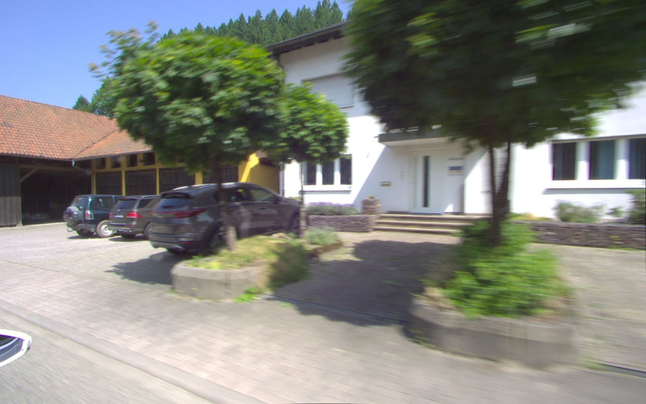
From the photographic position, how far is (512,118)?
3.17 meters

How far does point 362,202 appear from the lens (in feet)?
34.4

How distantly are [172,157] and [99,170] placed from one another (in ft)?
79.9

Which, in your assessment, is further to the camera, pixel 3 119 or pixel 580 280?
pixel 3 119

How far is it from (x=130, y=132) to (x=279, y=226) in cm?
457

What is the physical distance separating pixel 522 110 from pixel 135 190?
2465cm

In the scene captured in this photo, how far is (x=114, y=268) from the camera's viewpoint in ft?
23.7

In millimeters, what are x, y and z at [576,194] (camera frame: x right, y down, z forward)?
(6540, -342, 8546)

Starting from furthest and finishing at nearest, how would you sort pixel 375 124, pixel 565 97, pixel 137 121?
pixel 137 121, pixel 375 124, pixel 565 97

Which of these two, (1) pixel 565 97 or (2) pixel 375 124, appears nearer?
(1) pixel 565 97

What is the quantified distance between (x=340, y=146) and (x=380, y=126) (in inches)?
130

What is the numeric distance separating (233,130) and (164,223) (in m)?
3.45

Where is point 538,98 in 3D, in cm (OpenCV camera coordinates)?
(168, -82, 258)

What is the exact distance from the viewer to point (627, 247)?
6.94 metres

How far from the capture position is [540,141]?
564cm

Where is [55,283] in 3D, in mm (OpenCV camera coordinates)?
(-5078, 1373, 6247)

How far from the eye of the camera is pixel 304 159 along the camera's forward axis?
850 cm

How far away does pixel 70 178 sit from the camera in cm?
3074

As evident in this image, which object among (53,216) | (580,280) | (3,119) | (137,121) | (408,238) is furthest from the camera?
(53,216)

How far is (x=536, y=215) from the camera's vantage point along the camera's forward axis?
8.99m

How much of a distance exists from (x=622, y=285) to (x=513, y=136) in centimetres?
258

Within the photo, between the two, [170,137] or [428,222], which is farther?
[428,222]

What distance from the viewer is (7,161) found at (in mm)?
21048
